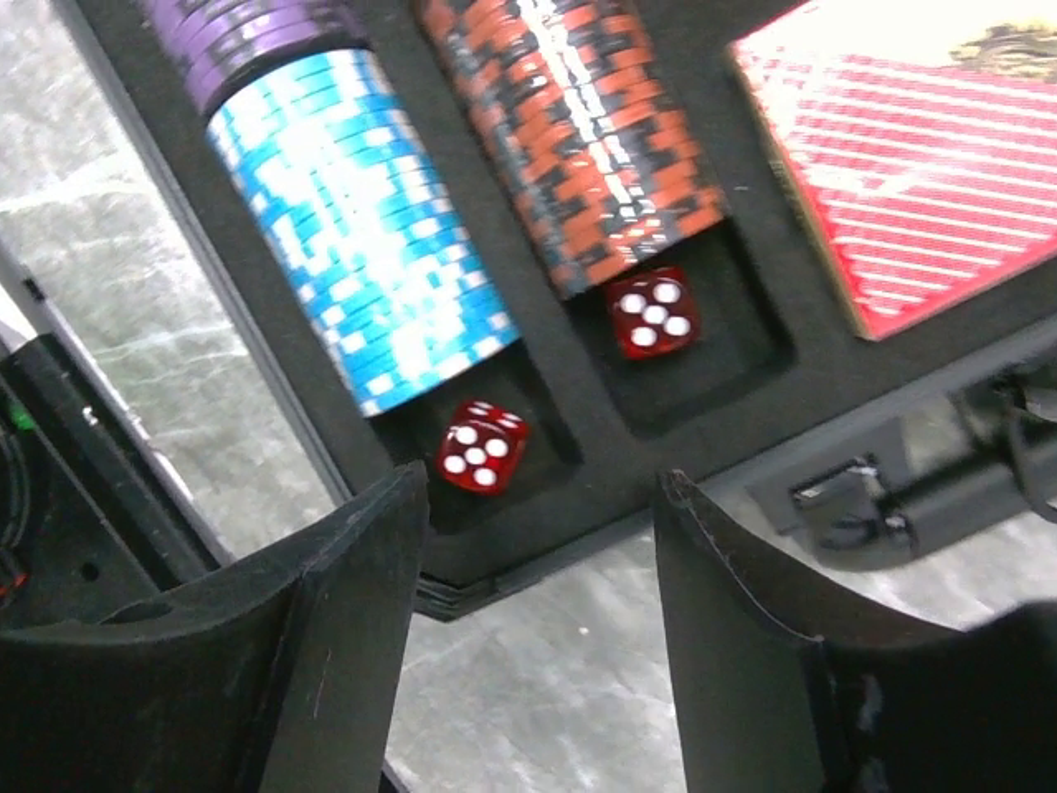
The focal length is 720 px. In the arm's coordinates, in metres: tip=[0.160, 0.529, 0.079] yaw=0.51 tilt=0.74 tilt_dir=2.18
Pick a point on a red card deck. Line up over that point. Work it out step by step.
Red card deck: pixel (986, 124)
Spot straight below the gripper: (548, 461)
Error right in the picture ≈ 0.086 m
Error up in the picture ≈ 0.071 m
Picture right, in the arm's axes = (cos(yaw), sin(yaw)) = (cos(0.51), sin(0.51)) = (0.873, 0.488)
Picture up, in the arm's axes = (-sin(yaw), cos(yaw)) = (-0.488, 0.873)
Move = error right × picture right + error up × picture up = 0.086 × (0.873, 0.488) + 0.071 × (-0.488, 0.873) = (0.040, 0.104) m
Goal = tip + move = (0.160, 0.529) + (0.040, 0.104) = (0.200, 0.633) m
Distance to move = √(0.040² + 0.104²) = 0.111 m
Already lined up (within 0.02 m)? 0.111 ≥ 0.02, so no
